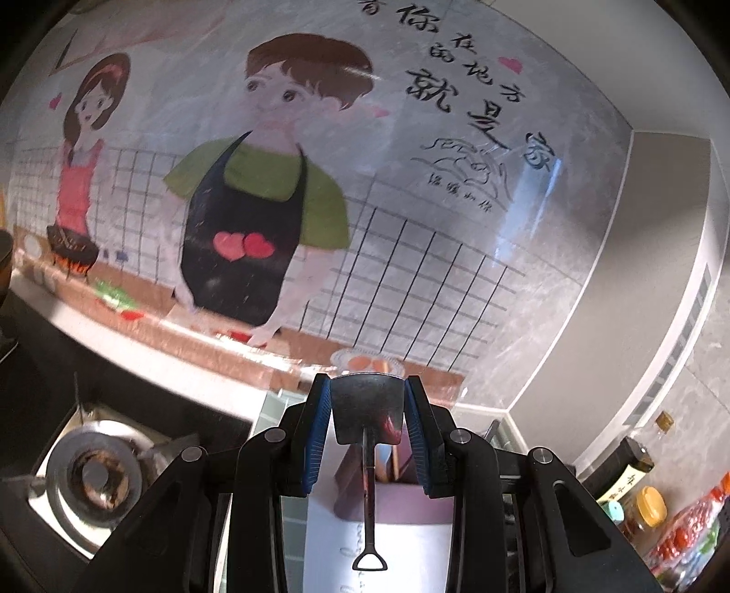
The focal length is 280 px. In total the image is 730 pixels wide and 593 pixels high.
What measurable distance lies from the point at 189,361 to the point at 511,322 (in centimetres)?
52.4

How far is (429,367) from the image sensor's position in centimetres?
43.2

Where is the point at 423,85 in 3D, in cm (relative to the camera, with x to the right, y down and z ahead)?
(7.0, -27.2, 25.7)

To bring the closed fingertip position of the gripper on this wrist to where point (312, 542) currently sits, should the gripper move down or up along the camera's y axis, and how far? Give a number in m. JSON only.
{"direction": "down", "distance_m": 0.223}

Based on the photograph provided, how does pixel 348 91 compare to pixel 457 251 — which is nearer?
pixel 348 91

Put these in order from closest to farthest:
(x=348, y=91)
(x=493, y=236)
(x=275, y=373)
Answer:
1. (x=348, y=91)
2. (x=493, y=236)
3. (x=275, y=373)

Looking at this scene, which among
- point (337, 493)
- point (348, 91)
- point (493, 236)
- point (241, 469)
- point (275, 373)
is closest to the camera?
point (241, 469)

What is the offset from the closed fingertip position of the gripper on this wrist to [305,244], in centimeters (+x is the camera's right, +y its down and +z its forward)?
(-7.5, -11.5, 20.8)

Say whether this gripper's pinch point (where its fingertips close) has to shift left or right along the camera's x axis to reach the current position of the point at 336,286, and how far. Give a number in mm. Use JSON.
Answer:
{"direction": "left", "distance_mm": 38}

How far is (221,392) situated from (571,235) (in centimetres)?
59.7

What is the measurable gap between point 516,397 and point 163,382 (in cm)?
62.6

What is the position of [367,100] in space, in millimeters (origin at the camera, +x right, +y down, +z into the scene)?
(2, -246, 265)

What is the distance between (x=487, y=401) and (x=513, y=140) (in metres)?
0.445

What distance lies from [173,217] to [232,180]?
10.5 centimetres

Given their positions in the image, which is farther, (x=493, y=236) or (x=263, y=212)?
(x=493, y=236)

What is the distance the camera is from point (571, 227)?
34.2 centimetres

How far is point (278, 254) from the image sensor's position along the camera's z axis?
1.120ft

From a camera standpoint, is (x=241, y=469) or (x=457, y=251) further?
(x=457, y=251)

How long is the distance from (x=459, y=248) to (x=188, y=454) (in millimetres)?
360

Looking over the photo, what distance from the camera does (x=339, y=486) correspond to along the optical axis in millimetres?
301

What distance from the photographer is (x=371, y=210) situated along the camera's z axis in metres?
0.325

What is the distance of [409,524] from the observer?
10.99 inches

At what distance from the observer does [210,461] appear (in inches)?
2.66

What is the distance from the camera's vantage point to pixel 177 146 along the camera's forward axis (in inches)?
10.37

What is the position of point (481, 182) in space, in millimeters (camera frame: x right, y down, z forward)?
(148, -163, 314)

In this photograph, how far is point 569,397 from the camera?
1.179 feet

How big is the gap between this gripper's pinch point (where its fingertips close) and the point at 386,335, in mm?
272
